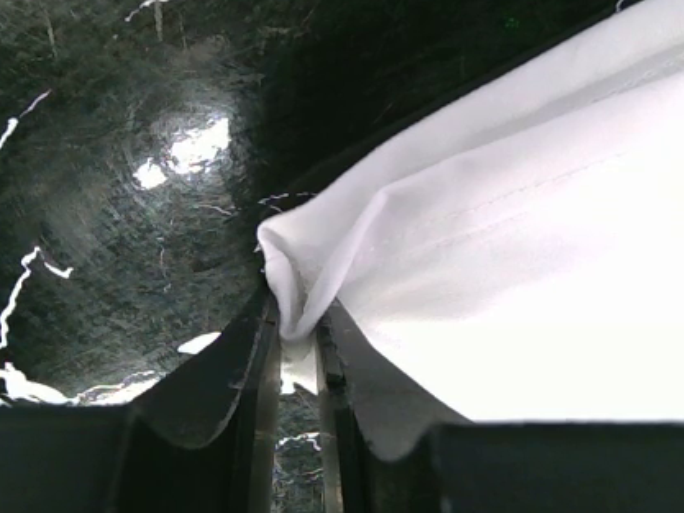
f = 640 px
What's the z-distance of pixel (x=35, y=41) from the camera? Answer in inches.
It's roughly 4.6 in from the lens.

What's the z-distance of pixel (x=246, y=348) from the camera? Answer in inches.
It's roughly 4.2 in from the lens.

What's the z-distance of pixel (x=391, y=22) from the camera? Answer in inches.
It's roughly 4.6 in from the lens.

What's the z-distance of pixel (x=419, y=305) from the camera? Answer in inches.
It's roughly 5.7 in from the lens.

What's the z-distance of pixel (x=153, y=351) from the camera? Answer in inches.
It's roughly 6.3 in from the lens.

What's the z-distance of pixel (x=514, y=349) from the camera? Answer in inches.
It's roughly 6.0 in from the lens.

